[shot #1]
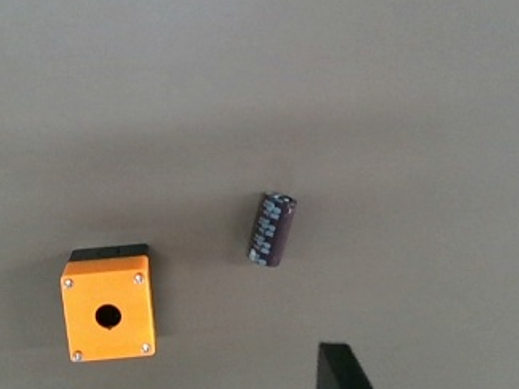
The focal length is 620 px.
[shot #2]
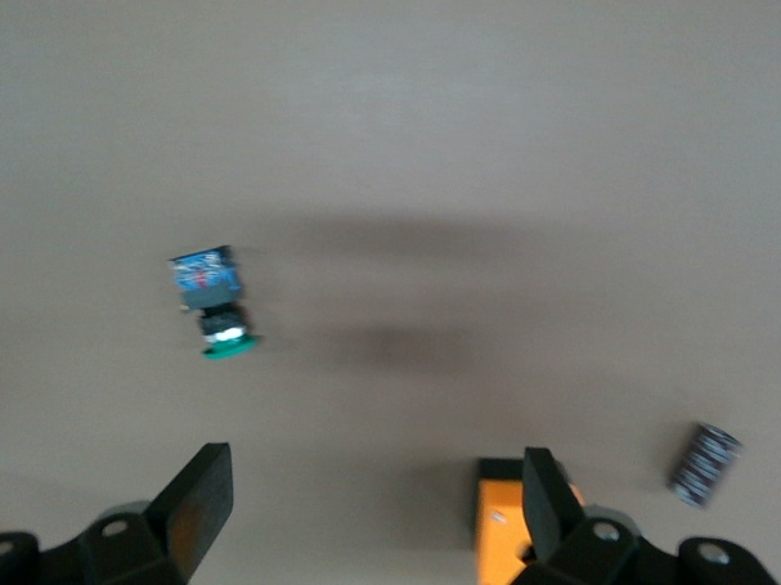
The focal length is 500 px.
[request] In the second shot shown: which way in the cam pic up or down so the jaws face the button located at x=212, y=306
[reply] up
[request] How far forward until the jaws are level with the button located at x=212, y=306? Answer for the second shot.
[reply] 19.2 cm
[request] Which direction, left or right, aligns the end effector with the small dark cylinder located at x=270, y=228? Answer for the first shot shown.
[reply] right
